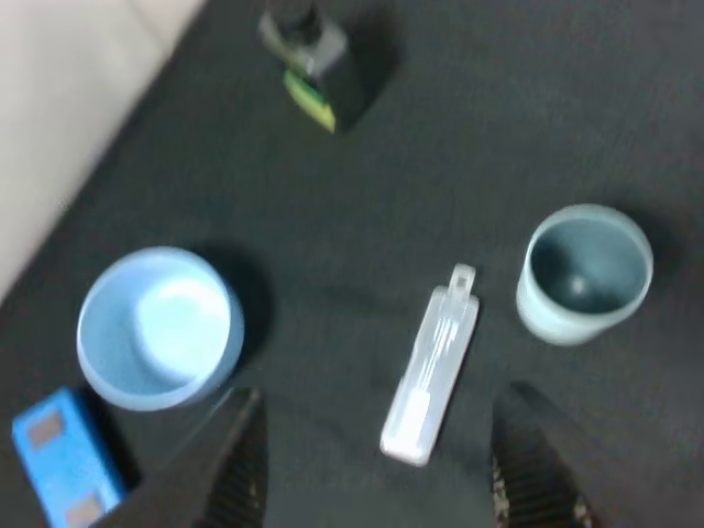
Find the distance between the point at (678, 160) and the camera. (Unit: inches) A rough figure will do.
=> 20 inches.
From the camera, how far is the point at (334, 309) in inches? A rough figure will do.
=> 20 inches.
Of the point at (185, 42) and the point at (661, 152), which is a longer way from the camera?
=> The point at (185, 42).
